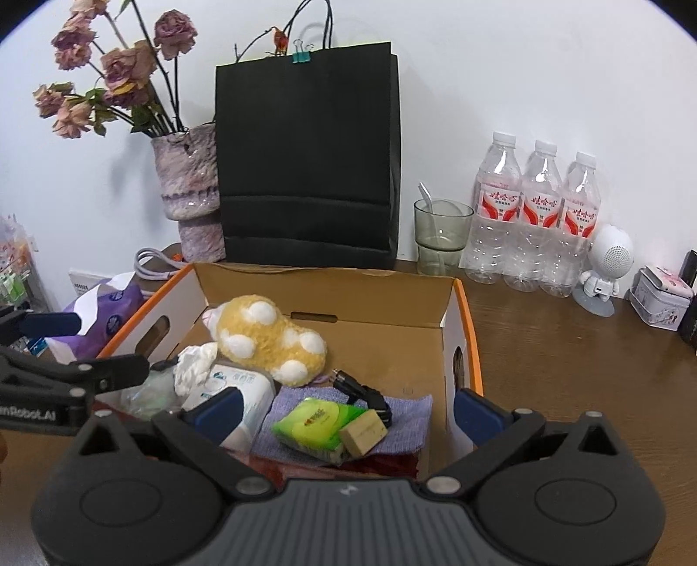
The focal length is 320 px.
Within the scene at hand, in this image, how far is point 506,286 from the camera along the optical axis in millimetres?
458

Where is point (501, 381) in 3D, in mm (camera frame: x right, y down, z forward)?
(159, 70, 307)

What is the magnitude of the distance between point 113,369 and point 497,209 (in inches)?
17.57

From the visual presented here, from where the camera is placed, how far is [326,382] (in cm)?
30.8

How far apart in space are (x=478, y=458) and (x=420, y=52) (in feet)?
1.605

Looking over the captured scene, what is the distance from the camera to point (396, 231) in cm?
44.5

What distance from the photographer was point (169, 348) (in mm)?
340

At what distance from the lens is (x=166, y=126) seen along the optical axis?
0.378m

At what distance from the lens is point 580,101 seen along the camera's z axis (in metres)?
0.297

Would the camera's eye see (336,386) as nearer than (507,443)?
No

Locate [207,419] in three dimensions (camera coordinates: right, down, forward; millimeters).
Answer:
(-48, 36, 100)

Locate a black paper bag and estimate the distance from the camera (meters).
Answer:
(306, 160), 0.376 meters

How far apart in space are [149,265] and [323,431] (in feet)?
1.725

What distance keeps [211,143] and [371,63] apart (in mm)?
278

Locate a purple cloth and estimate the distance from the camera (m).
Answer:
(405, 425), 0.232 m

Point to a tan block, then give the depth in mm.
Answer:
[363,432], 206 mm

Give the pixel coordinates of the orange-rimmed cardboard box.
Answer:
(468,344)

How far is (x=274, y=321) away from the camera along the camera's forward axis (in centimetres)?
26.4

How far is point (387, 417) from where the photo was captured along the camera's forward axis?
25.5 cm

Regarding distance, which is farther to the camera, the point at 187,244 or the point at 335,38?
the point at 187,244

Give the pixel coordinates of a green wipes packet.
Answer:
(319, 422)

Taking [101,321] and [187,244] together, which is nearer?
[101,321]
